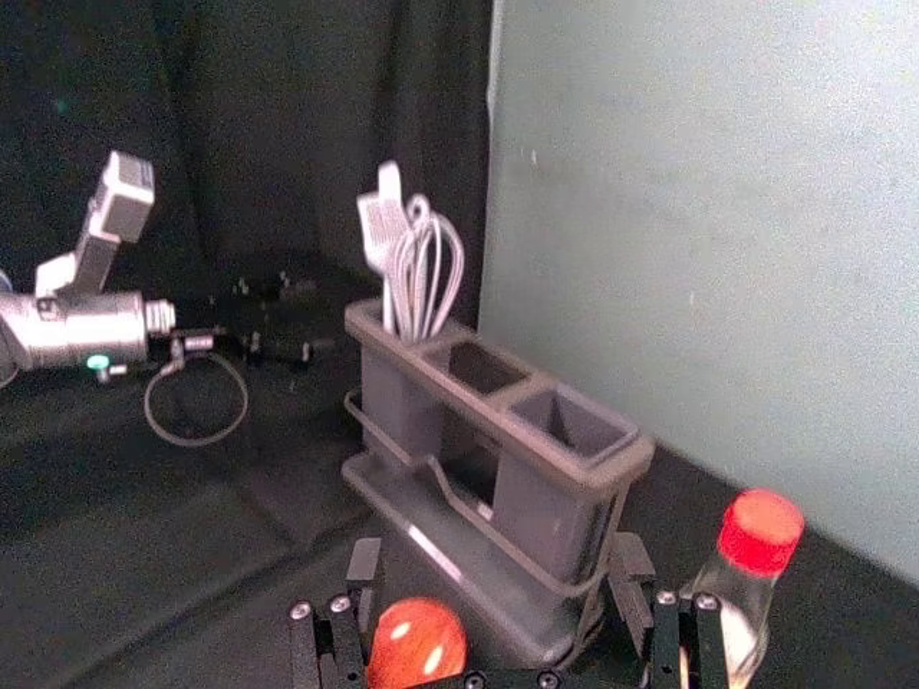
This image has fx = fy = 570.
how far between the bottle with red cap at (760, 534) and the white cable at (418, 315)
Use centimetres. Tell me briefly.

About 25 centimeters apart.

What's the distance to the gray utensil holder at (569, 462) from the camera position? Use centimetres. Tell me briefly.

That's 29 centimeters.

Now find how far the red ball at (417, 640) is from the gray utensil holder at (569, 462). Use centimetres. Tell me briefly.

Just about 15 centimeters.

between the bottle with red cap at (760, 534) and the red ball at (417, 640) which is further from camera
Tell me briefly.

That's the red ball.

